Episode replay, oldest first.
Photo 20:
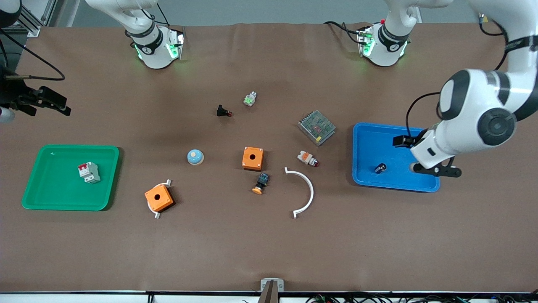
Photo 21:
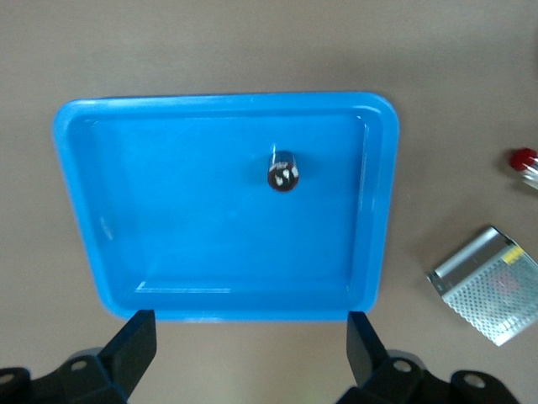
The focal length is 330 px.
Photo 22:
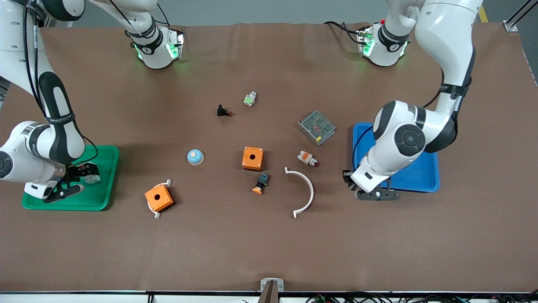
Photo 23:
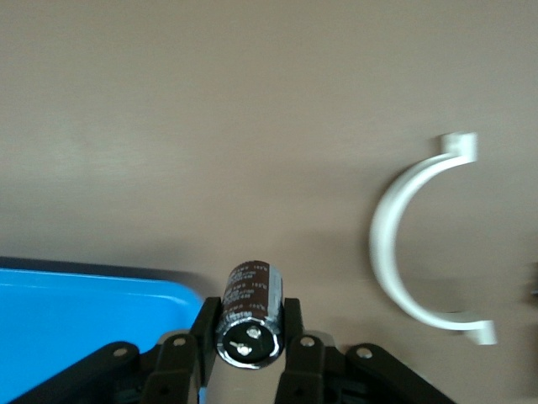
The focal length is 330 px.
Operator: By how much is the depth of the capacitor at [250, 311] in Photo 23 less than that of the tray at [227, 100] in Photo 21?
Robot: 16.9 centimetres.
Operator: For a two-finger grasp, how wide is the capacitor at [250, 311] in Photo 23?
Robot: Approx. 2.5 centimetres.
